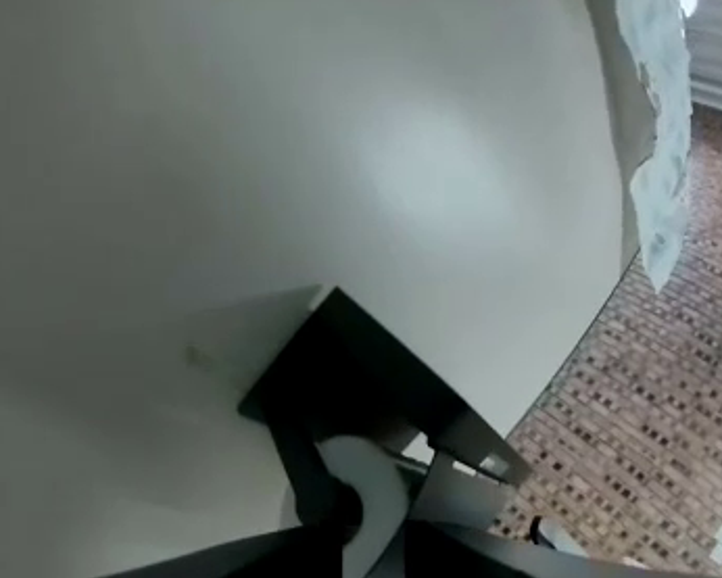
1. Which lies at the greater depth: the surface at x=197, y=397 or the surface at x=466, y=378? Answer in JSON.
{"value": "surface at x=466, y=378"}
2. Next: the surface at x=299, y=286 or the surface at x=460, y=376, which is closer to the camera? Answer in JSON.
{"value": "surface at x=299, y=286"}
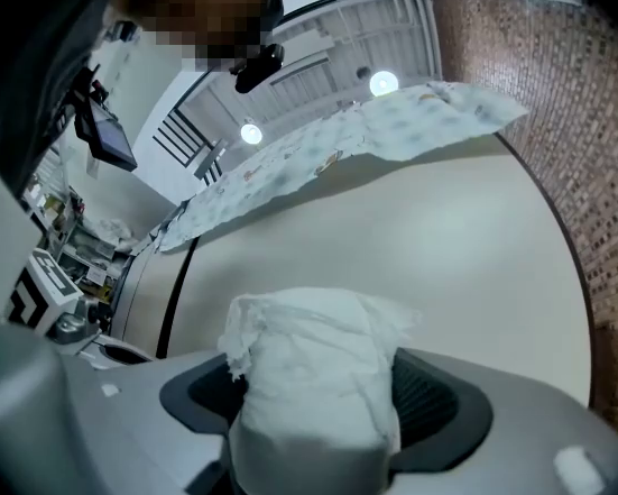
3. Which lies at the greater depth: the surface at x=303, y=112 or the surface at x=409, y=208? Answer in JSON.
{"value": "surface at x=303, y=112"}
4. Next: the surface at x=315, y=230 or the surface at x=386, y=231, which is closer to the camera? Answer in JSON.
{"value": "surface at x=386, y=231"}
